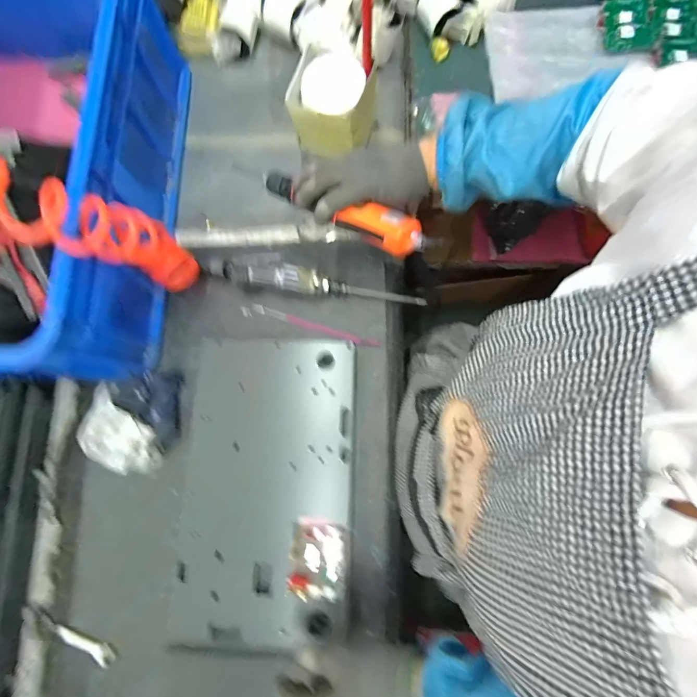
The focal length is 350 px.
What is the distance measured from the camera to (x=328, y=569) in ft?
1.508

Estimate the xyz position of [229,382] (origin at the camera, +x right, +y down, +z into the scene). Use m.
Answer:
(-0.177, 0.050, 0.530)

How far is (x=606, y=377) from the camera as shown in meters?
0.191

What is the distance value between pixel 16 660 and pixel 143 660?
6.94 inches

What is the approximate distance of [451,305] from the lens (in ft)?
3.705

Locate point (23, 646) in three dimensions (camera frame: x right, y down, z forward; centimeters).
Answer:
(-43.7, 40.1, 47.7)

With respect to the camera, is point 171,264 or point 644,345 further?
point 171,264

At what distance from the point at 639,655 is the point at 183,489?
516 millimetres

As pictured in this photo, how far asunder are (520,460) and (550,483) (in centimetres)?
2.2

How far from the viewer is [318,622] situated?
0.462 meters

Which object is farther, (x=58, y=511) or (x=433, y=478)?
(x=58, y=511)

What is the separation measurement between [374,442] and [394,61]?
0.647m

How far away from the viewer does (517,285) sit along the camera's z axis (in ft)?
3.509

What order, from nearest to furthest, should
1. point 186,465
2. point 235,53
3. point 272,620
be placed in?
point 272,620, point 186,465, point 235,53

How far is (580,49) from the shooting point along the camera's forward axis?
1.984 feet

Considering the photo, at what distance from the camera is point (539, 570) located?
18.6 centimetres

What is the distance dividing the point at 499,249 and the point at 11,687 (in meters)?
1.221

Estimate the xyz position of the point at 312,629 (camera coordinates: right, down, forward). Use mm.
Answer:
(-47, 362, 457)

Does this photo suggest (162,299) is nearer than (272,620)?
No

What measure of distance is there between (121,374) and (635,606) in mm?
576

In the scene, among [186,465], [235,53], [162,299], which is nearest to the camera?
[186,465]

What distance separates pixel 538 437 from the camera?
0.205 metres

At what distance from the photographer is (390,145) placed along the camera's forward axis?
0.610 m
